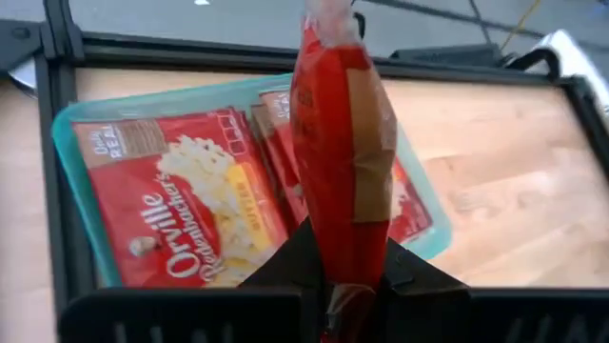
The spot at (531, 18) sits 110.4 inches from the camera.
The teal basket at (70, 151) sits 6.9 inches from the camera.
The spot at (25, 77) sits 8.2 inches from the camera.
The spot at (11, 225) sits 7.6 inches from the camera.
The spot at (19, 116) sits 8.4 inches from the camera.
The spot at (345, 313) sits 2.7 inches from the camera.
